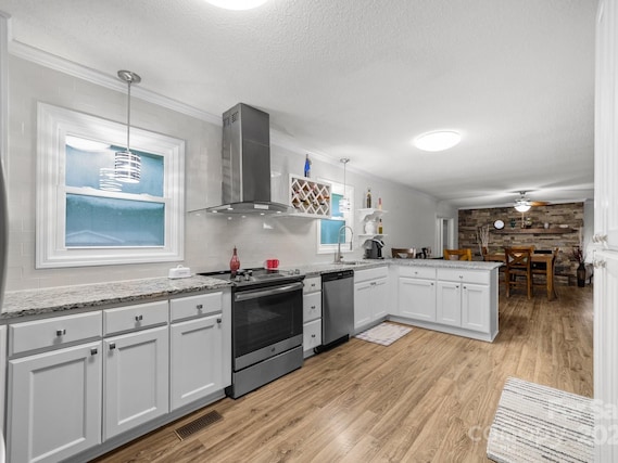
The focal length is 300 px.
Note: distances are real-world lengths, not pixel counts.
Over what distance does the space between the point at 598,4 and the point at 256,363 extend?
2.89m

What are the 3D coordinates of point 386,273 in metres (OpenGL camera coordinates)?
(1.08, -0.59, -4.15)

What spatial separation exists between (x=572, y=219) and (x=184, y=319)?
990 cm

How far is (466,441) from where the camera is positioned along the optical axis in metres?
1.76

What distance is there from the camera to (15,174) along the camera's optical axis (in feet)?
6.02

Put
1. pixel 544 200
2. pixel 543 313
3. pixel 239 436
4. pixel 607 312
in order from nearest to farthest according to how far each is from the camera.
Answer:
pixel 607 312, pixel 239 436, pixel 543 313, pixel 544 200

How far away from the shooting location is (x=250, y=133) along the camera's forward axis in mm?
2660

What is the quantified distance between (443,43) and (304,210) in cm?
218

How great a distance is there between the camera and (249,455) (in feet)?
5.45

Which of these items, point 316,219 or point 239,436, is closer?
point 239,436

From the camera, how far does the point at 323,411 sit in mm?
2073

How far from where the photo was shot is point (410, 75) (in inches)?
83.1

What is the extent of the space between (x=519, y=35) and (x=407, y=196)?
4836mm

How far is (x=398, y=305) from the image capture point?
4.13 metres

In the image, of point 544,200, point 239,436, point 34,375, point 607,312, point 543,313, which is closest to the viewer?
point 607,312

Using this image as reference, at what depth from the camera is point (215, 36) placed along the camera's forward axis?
68.4 inches

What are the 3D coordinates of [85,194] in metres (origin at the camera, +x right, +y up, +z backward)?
(-1.57, 0.26, -2.11)

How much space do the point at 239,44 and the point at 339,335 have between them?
2795 mm

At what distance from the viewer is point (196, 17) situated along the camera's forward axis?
1.59 metres

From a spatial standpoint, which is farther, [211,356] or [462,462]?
[211,356]

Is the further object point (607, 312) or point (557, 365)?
point (557, 365)

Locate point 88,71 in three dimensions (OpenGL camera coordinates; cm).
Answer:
(-153, 112, -209)

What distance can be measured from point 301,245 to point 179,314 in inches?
79.8
